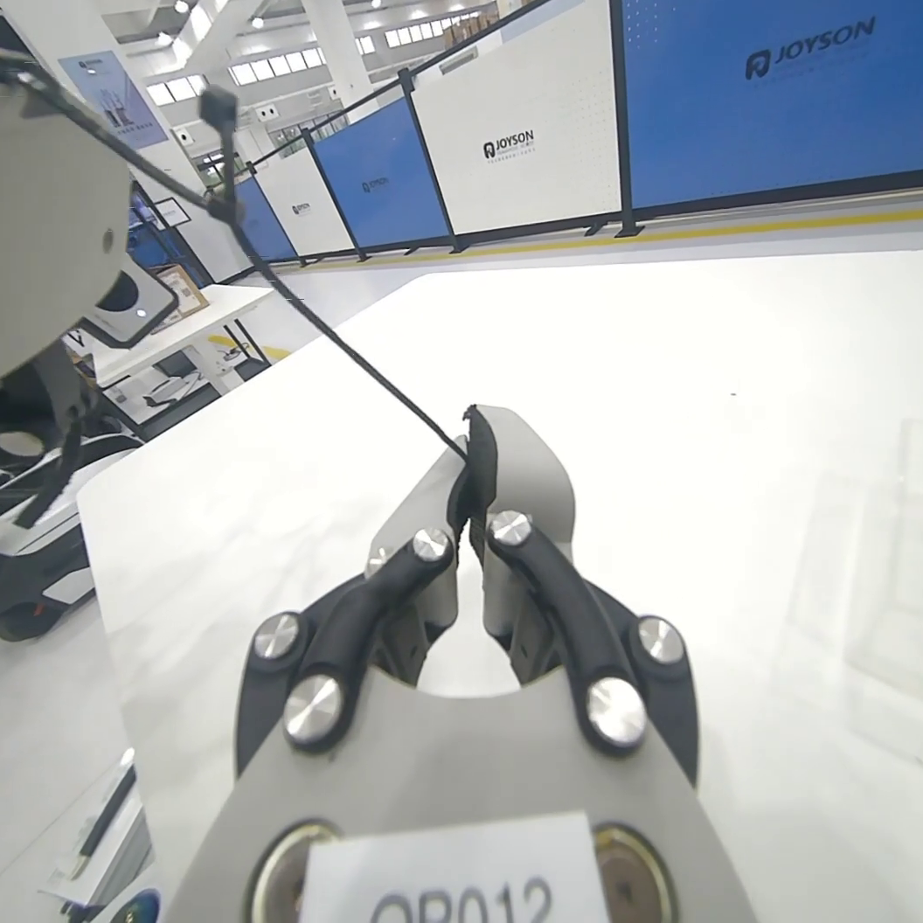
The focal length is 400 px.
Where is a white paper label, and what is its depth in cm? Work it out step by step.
Position in the image: (531, 870)
Edges: (308, 867), (596, 867)
Apparent size = 596 - 308 = 288 px
Real size ~ 3.3 cm
Depth = focal length * real size / apparent size = 400 * 3.3 / 288 = 4.6 cm
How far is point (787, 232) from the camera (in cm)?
163.9
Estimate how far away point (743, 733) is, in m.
0.136
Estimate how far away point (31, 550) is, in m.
1.179
